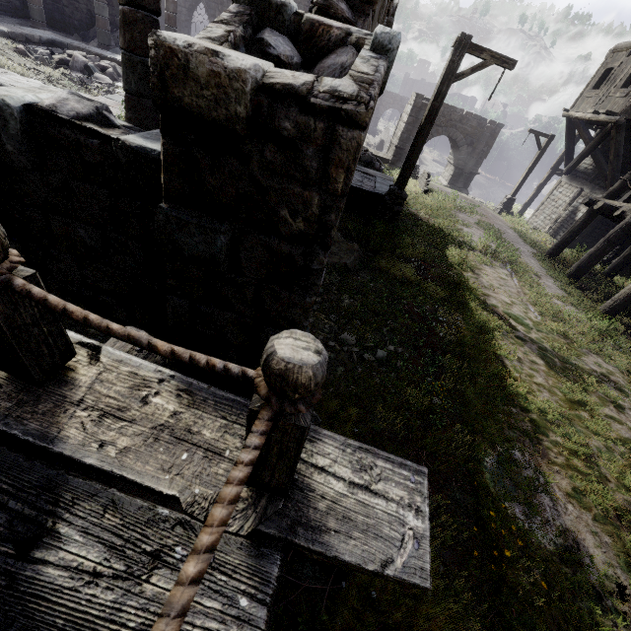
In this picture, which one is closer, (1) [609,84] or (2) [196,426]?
(2) [196,426]

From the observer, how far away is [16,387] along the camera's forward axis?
130 centimetres

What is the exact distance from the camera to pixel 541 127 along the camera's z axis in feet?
183

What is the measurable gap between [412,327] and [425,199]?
12291 millimetres

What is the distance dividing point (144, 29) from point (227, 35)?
3.40 metres

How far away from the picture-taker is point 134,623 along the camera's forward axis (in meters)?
0.97

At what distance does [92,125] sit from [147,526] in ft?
9.88

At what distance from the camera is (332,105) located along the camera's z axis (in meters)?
1.93

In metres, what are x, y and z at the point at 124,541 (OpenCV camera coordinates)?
(-0.67, 0.79, 1.10)

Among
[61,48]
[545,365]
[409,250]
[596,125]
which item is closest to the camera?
[545,365]

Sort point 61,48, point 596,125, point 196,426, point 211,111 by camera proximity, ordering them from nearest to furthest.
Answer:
point 196,426
point 211,111
point 61,48
point 596,125

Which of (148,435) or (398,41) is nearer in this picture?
(148,435)

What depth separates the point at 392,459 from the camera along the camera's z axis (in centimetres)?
157

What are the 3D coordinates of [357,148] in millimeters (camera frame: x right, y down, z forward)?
(274, -1095, 2066)

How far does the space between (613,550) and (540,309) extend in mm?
5641

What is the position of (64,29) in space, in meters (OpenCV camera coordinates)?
(-14.60, -16.67, 18.36)

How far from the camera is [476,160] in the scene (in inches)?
1065

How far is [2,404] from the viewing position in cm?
124

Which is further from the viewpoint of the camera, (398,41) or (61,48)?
(61,48)

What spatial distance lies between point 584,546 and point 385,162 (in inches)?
1153

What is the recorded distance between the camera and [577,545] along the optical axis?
3.34 metres

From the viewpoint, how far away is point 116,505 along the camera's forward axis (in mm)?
1172

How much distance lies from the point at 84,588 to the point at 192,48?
8.42 feet
